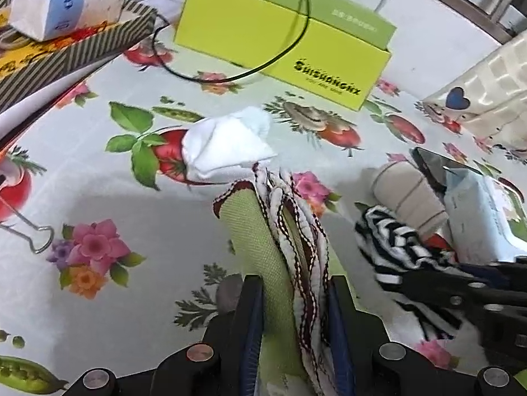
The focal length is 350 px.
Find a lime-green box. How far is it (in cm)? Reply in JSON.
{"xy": [232, 26], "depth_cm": 38.5}
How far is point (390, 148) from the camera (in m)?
0.42
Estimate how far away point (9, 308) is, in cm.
13.4
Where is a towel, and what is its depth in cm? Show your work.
Location: (223, 147)
Edges: (183, 157), (263, 139)
Span in the image = √((263 − 183)² + (157 − 139)²) = 82 px
Physical span ≈ 5.8 cm
Depth = focal length × physical span / span in the image = 350 × 5.8 / 82 = 24.8 cm
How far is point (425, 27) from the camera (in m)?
0.53
